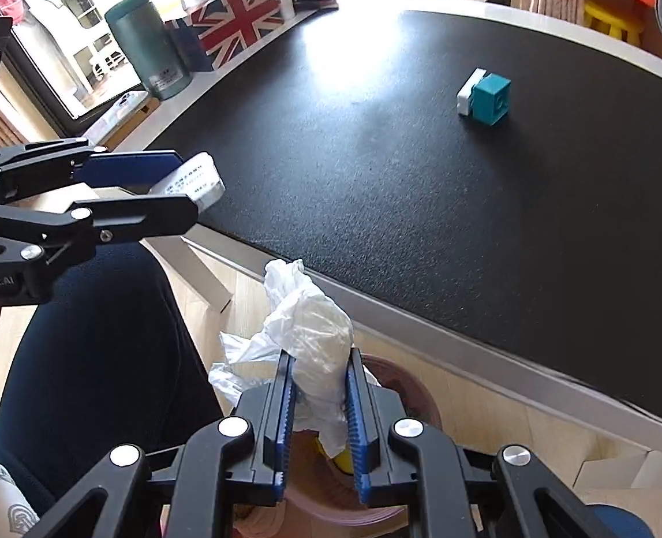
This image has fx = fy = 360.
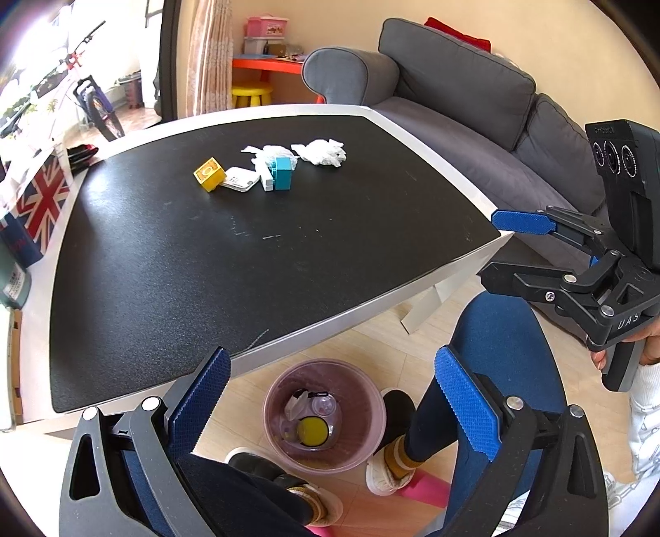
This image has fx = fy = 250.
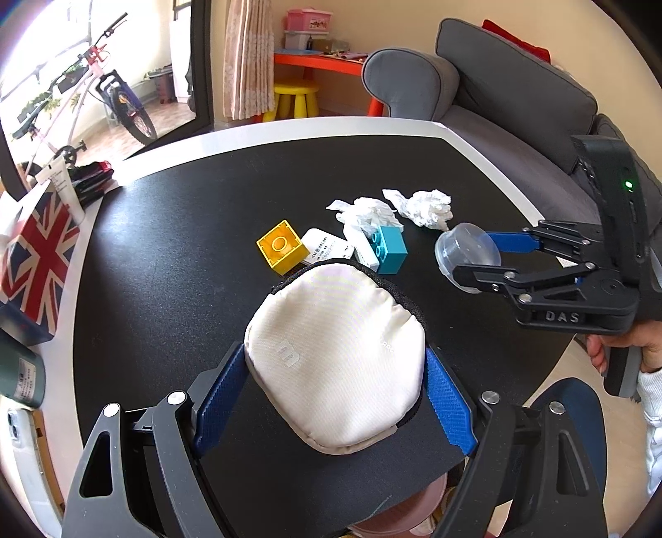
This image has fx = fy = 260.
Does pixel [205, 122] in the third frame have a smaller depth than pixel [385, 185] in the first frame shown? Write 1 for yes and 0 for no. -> 0
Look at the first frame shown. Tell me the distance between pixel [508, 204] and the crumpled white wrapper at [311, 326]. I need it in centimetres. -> 16.7 centimetres
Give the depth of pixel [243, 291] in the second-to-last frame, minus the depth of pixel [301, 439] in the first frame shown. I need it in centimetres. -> -28.6 centimetres
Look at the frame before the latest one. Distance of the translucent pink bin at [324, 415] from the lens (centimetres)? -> 54.2 centimetres
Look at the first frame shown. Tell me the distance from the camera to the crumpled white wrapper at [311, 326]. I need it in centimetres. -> 11.1 centimetres
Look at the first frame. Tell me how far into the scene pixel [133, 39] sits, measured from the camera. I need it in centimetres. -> 32.7 centimetres
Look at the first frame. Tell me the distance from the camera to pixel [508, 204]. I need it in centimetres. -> 20.8 centimetres
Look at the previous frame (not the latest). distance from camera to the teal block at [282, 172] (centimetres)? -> 28.1 centimetres
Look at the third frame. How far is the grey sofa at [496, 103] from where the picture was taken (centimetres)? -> 70.8 centimetres
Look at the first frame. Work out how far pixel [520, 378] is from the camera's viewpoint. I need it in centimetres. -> 16.4 centimetres
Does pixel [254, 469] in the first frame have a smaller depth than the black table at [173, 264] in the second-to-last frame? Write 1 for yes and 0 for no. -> 1
